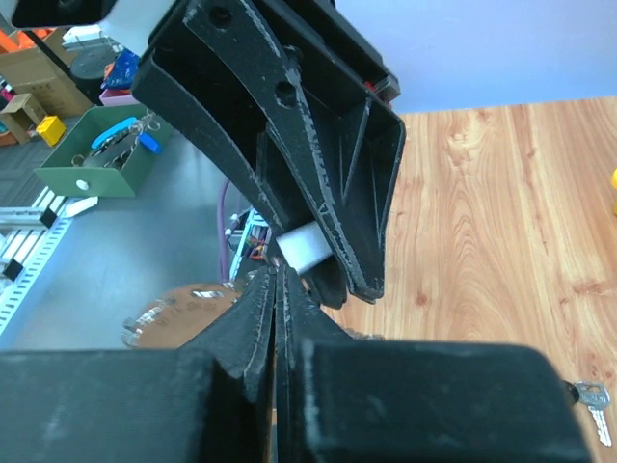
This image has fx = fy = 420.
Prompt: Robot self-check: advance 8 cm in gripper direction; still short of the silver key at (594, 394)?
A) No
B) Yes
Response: A

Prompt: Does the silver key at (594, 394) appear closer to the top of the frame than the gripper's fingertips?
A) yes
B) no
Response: B

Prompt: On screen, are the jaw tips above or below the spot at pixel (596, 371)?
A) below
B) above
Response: B

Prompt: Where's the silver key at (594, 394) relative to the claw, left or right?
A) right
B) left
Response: A

